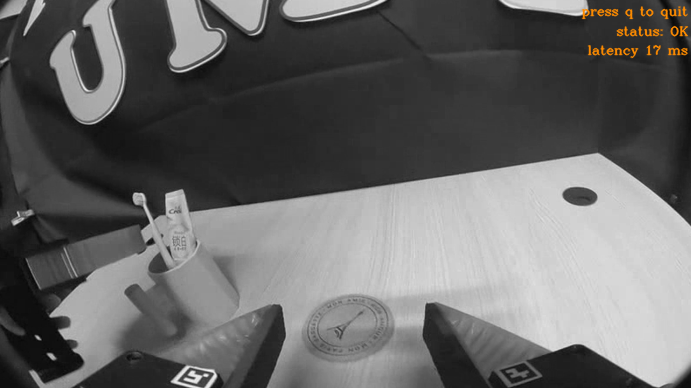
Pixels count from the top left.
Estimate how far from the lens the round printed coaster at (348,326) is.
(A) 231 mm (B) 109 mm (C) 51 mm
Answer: A
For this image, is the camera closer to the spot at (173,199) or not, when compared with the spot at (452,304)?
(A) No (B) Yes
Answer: A
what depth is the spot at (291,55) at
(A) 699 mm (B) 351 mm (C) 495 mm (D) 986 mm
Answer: B
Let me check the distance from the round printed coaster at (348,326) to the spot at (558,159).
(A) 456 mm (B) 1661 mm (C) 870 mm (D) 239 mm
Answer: A
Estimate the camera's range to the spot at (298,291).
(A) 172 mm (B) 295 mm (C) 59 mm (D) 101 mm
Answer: B
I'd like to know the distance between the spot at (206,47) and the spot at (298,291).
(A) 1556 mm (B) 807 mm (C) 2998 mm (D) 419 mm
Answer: D
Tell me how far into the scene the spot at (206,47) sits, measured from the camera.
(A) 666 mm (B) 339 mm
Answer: B
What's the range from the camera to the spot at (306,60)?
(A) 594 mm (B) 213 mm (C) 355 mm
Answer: C
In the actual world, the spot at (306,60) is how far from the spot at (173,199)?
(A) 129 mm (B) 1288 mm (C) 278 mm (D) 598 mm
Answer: C
